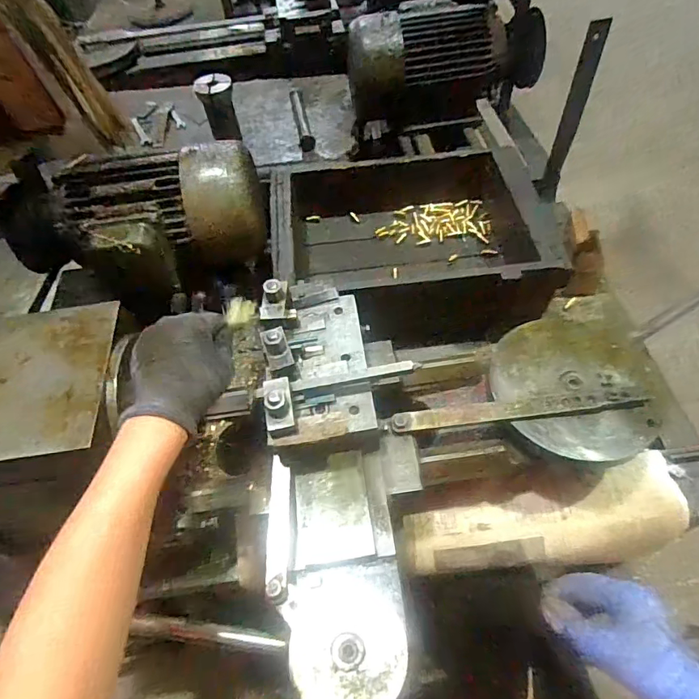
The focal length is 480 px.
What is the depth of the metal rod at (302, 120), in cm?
92.7
